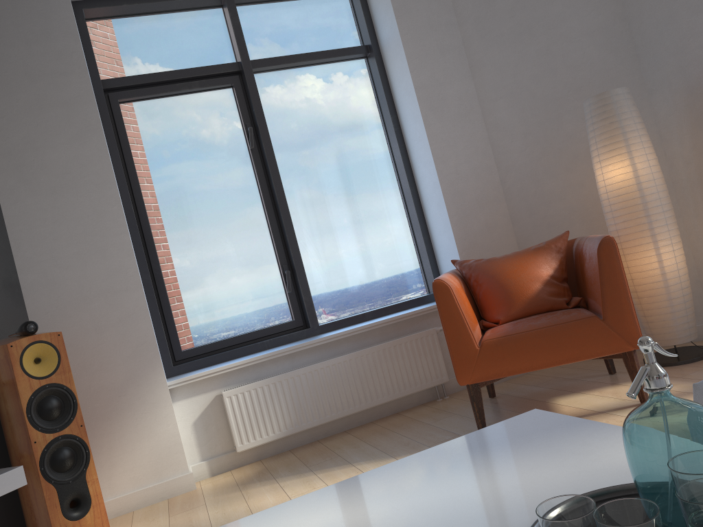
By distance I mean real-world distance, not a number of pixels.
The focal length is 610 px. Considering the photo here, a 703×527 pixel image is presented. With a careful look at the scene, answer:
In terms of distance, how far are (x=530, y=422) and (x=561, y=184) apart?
280cm

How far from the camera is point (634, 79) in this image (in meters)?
3.74

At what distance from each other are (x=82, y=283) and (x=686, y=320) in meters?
3.29

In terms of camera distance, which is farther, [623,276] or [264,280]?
[264,280]

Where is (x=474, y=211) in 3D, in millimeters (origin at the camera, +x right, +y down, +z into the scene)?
(822, -350, 4063)

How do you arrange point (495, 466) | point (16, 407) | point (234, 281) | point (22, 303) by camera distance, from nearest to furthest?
point (495, 466), point (16, 407), point (22, 303), point (234, 281)

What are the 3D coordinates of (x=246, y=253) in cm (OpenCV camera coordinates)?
(-70, -7, 404)

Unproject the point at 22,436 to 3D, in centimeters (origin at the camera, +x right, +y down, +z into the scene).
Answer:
(-142, 75, 264)

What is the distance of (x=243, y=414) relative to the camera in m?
3.51

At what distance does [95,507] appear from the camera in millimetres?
2757

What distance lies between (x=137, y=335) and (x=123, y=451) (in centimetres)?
62

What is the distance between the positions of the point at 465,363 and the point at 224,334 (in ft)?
5.58

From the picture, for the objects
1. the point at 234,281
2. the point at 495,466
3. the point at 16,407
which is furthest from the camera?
the point at 234,281

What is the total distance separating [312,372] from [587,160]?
2195mm

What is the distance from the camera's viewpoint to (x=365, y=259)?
14.1ft

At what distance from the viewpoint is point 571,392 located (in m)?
3.32

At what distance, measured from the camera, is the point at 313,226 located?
420 centimetres

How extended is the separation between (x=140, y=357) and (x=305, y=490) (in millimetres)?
1204

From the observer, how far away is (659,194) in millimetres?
3305

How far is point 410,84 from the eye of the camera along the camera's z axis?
406 centimetres

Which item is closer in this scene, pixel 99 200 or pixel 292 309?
pixel 99 200

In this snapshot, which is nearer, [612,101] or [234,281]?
[612,101]

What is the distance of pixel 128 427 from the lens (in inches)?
129
